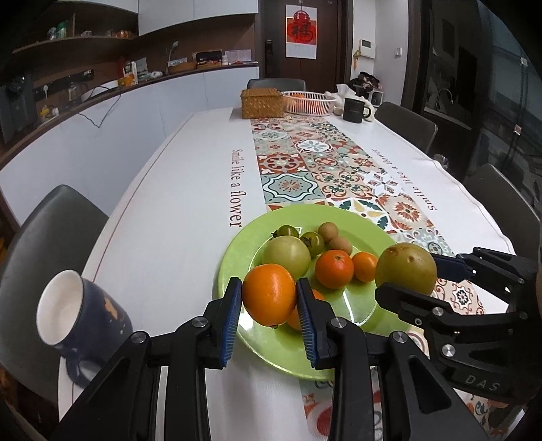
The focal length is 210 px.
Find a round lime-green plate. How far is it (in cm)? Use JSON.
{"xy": [279, 346], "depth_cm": 15.8}
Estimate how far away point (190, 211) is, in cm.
31.1
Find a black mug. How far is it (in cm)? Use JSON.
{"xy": [354, 108], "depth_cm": 66.6}
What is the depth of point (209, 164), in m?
0.428
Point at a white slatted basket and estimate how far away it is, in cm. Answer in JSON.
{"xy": [300, 103], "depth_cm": 70.3}
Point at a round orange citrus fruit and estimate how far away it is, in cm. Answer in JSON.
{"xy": [268, 294], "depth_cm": 10.5}
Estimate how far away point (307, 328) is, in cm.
8.1
